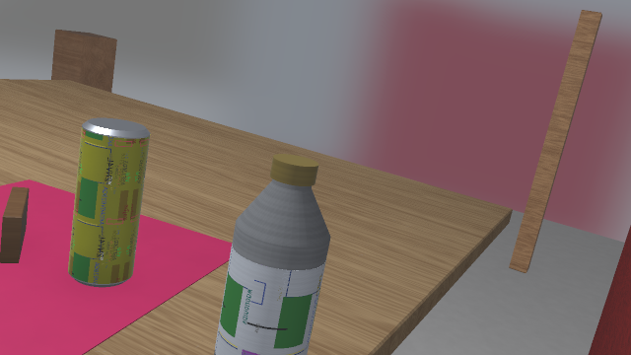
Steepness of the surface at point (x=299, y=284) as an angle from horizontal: 90°
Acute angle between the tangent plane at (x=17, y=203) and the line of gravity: 90°
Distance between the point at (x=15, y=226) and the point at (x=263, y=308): 25.4 cm
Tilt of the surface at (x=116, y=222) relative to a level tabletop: 90°
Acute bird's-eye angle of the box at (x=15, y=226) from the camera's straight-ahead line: 24°
